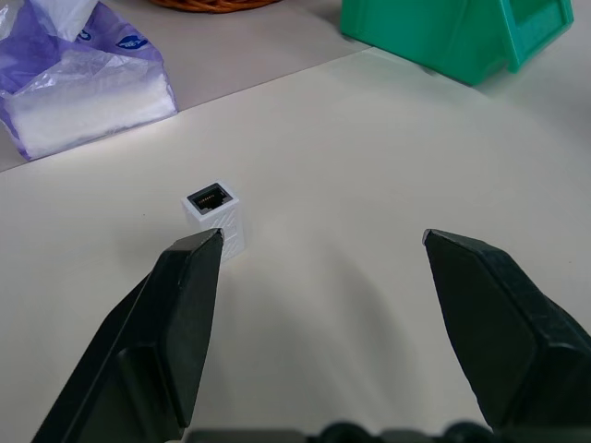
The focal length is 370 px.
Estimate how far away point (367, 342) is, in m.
0.14
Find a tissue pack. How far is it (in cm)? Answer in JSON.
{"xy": [78, 84], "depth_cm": 19.8}
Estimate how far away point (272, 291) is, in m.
0.15
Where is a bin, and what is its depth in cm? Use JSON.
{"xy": [444, 38], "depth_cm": 27.2}
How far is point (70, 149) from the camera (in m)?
0.21
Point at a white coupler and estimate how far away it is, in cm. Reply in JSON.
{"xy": [216, 215], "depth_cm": 14.8}
